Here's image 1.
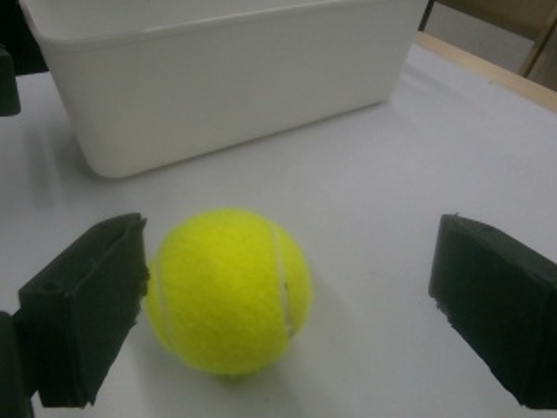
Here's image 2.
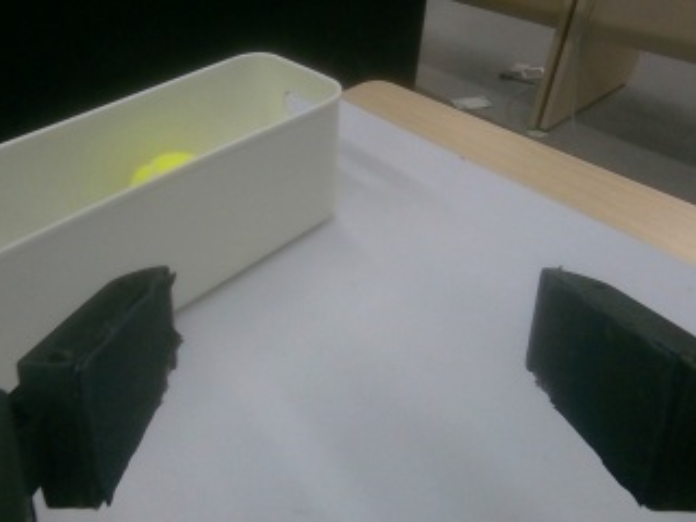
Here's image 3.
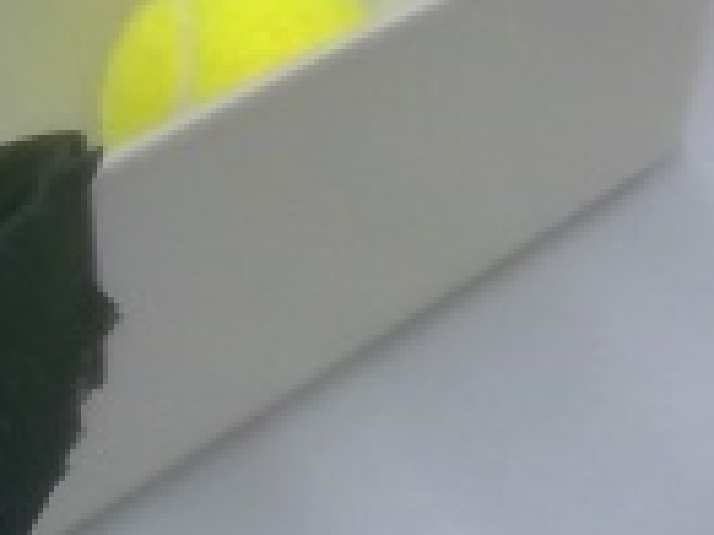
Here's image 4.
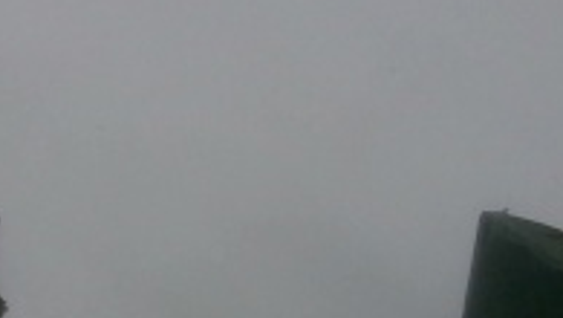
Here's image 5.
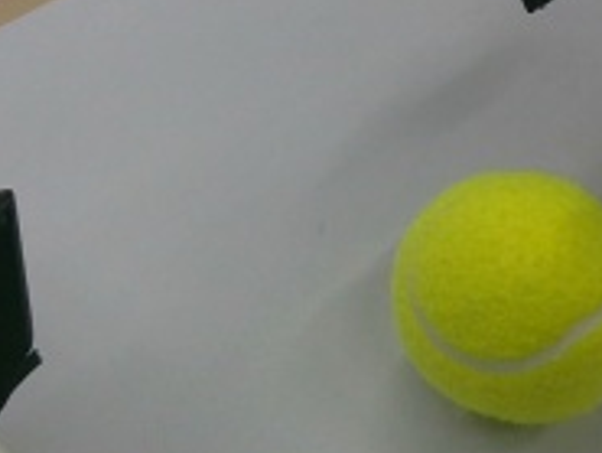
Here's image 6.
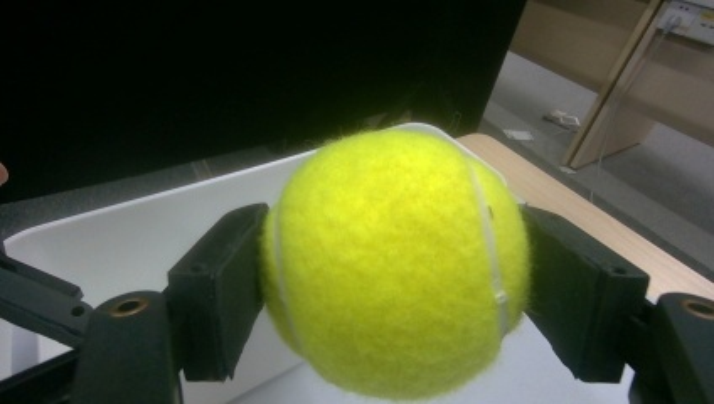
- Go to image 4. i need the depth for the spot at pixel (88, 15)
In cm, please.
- ~34.4 cm
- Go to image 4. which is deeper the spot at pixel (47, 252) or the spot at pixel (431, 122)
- the spot at pixel (431, 122)
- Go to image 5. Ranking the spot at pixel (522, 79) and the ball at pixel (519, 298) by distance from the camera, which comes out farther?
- the spot at pixel (522, 79)
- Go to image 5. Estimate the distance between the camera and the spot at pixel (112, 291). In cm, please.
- ~26.2 cm
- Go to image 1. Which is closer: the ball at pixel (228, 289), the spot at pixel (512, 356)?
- the spot at pixel (512, 356)
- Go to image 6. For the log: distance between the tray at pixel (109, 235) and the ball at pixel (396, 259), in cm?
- ~20.8 cm
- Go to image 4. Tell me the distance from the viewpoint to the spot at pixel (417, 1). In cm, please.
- ~36.2 cm
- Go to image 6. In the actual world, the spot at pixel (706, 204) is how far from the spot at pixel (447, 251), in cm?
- ~204.9 cm
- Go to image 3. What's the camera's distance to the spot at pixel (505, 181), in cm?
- ~24.9 cm
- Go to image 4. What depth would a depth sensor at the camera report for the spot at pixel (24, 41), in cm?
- ~32.4 cm
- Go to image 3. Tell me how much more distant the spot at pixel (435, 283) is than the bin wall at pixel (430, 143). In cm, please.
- ~3.7 cm
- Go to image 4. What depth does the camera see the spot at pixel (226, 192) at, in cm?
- ~25.4 cm
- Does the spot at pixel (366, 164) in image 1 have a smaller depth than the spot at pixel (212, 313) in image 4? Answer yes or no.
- no
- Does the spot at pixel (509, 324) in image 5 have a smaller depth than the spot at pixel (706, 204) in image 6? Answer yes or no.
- yes
